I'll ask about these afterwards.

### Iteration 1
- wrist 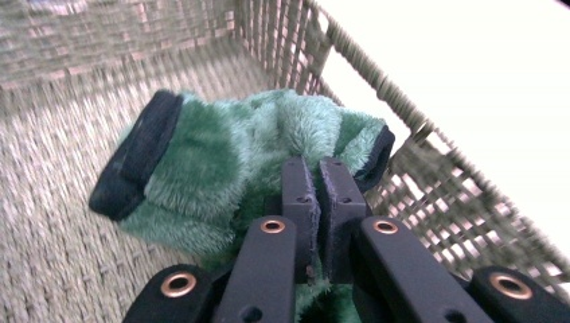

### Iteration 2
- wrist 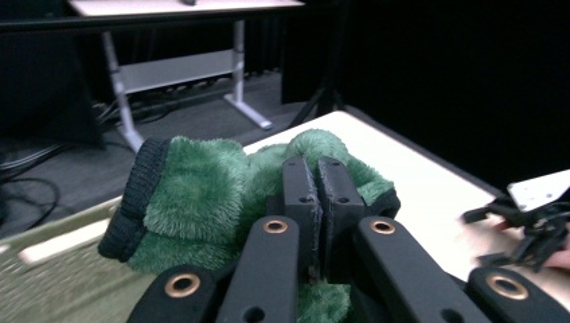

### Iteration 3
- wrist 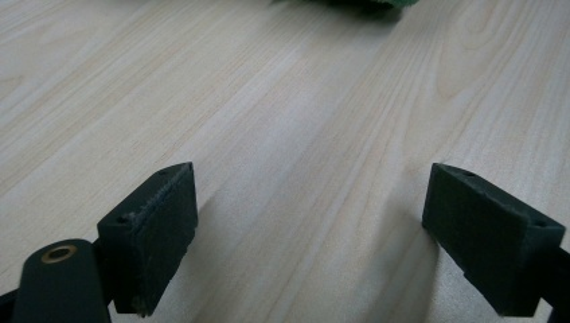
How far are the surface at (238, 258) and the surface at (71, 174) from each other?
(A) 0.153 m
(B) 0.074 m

B

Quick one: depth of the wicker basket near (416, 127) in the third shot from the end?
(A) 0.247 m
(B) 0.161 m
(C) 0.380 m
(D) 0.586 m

B

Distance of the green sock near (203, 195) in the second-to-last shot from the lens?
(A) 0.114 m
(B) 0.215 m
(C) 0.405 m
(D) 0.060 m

A

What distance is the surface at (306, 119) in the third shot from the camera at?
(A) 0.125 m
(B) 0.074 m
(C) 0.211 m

A

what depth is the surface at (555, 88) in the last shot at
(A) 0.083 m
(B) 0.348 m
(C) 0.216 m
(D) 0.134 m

D

